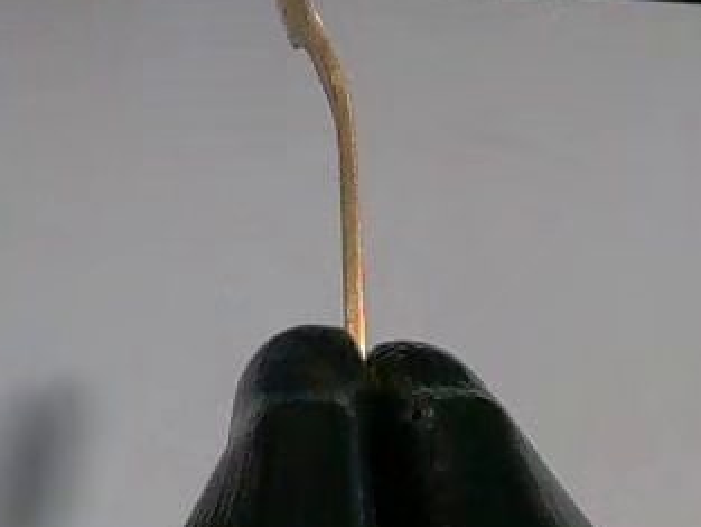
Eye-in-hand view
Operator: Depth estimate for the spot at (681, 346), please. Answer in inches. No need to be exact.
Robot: Its depth is about 10 in.
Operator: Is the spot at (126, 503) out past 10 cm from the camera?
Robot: yes
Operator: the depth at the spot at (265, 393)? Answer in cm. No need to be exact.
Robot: Approximately 8 cm.
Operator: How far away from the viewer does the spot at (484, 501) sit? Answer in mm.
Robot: 67 mm, roughly.
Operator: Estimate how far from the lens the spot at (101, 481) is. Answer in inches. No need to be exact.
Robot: Approximately 8 in.
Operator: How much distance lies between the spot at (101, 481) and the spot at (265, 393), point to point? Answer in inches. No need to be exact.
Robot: Just about 6 in.
